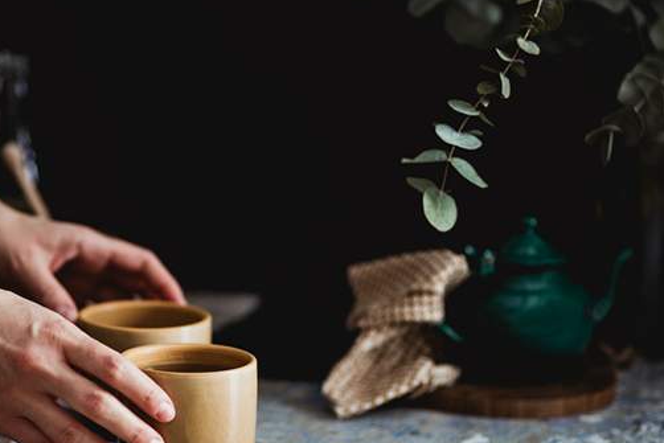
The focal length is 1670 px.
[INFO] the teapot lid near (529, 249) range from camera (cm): 159.8
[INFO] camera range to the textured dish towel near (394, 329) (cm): 166.6
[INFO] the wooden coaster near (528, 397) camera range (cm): 157.9
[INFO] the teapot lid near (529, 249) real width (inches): 2.4
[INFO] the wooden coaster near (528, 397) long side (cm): 19.2
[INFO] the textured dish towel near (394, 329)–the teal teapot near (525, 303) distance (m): 0.141
